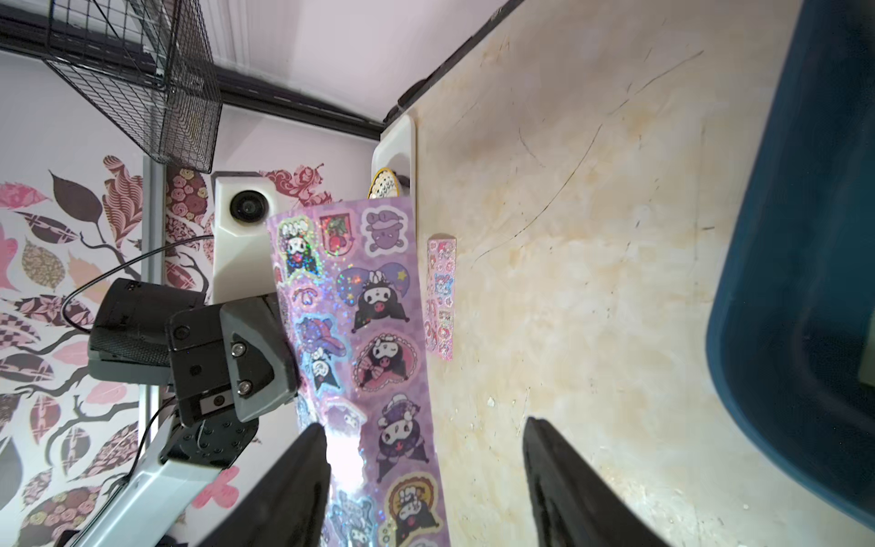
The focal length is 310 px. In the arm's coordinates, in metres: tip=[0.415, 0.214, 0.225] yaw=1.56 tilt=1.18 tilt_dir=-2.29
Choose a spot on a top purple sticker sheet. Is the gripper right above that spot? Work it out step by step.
Top purple sticker sheet: pixel (344, 247)
Spot straight below the gripper: (718, 382)
Gap right in the image ≈ -0.029 m
Gap up in the image ≈ 0.060 m
Image right, in the arm's axes = (cos(yaw), sin(yaw)) = (cos(1.56), sin(1.56)) = (0.011, 1.000)
Image up, in the arm's axes = (-sin(yaw), cos(yaw)) = (-1.000, 0.011)
Move = gap right * image right + gap up * image up = -0.029 * (0.011, 1.000) + 0.060 * (-1.000, 0.011) = (-0.060, -0.028) m
New position = tip + move = (0.415, 0.214) + (-0.060, -0.028) = (0.355, 0.186) m
Length of the move = sqrt((-0.060)^2 + (-0.028)^2) = 0.066 m
Lined up (within 0.02 m)? 0.066 >= 0.02, so no
